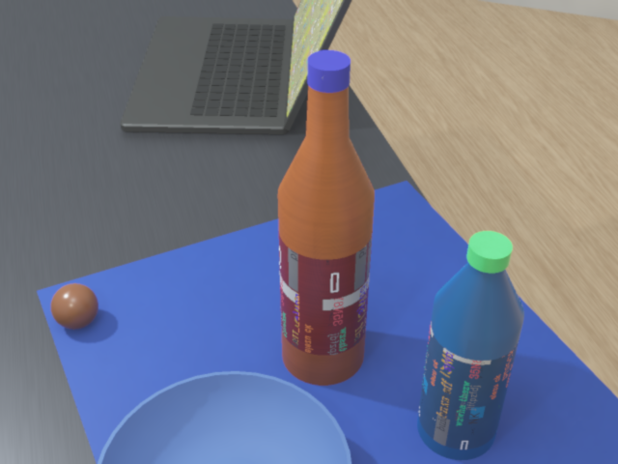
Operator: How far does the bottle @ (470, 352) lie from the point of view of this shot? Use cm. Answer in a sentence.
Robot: In camera coordinates, the bottle @ (470, 352) has a depth of 59.1 centimetres.
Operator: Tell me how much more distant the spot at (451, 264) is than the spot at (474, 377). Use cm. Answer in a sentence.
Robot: Relative to the spot at (474, 377), the spot at (451, 264) is further back by 25.2 centimetres.
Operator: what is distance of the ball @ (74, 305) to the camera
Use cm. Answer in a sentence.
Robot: The distance between the camera and the ball @ (74, 305) comes out to 75.9 centimetres.
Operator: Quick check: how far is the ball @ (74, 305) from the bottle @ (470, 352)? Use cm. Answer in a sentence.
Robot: In the real scene, the ball @ (74, 305) and the bottle @ (470, 352) are separated by 37.2 centimetres, point to point.
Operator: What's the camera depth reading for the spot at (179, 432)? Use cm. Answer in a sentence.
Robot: The camera is separated from the spot at (179, 432) by 67.5 centimetres.
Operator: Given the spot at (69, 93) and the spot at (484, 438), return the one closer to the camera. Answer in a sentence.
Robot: Of the spot at (69, 93) and the spot at (484, 438), nearest the camera position is the spot at (484, 438).
